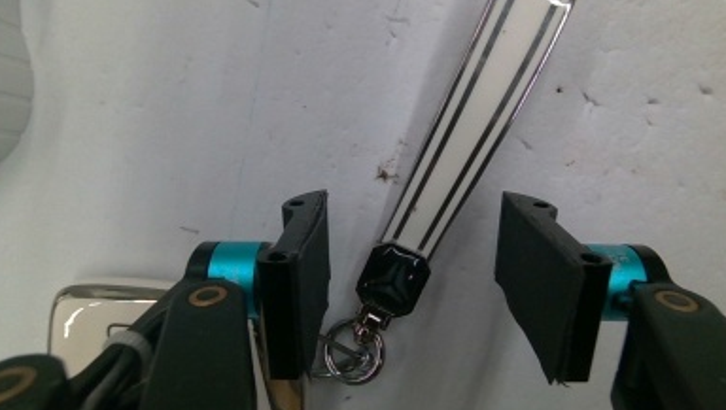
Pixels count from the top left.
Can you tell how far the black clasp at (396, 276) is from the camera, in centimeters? Approx. 10.4 cm.
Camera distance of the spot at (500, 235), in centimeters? Approx. 10.8 cm.
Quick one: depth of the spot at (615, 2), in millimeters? Approx. 105 mm.
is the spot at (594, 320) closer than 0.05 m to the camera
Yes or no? No.
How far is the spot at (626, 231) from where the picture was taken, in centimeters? Approx. 10.9 cm.
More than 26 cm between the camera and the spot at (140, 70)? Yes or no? No.
